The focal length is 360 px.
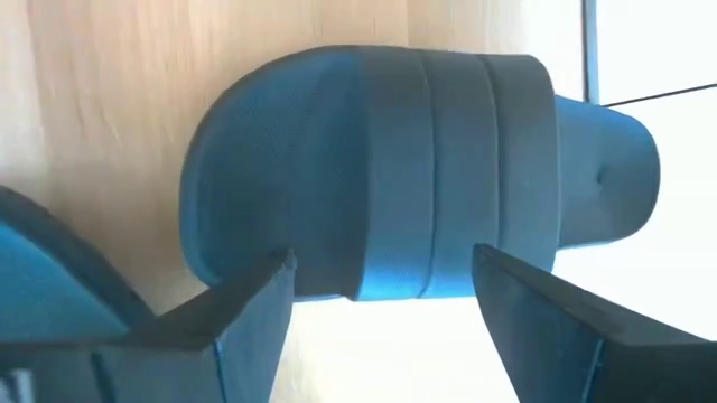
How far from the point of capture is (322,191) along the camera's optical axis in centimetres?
12.2

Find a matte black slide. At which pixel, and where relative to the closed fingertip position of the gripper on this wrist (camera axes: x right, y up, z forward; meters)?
[381,168], offset (-0.003, 0.028, 0.002)

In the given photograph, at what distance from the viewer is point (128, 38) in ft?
0.417

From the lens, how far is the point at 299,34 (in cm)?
15.1

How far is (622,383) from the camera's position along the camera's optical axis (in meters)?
0.056

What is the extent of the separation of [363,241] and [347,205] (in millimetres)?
13

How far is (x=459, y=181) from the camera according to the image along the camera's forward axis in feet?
0.377

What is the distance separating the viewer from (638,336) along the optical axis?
2.27 inches

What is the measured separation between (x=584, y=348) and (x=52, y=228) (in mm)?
138

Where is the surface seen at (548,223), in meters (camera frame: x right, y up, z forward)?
(0.063, -0.008, 0.120)

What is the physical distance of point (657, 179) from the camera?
194 millimetres

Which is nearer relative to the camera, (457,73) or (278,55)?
(457,73)

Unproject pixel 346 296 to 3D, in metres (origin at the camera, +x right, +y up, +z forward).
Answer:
(-0.004, -0.033, 0.124)

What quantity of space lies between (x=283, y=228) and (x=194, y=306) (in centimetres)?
5.8

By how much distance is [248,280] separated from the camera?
0.260 feet

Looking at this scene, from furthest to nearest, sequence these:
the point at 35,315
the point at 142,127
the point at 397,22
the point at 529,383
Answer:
the point at 397,22 → the point at 142,127 → the point at 35,315 → the point at 529,383

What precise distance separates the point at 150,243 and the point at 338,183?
75 mm

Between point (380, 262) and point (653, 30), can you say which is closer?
point (380, 262)
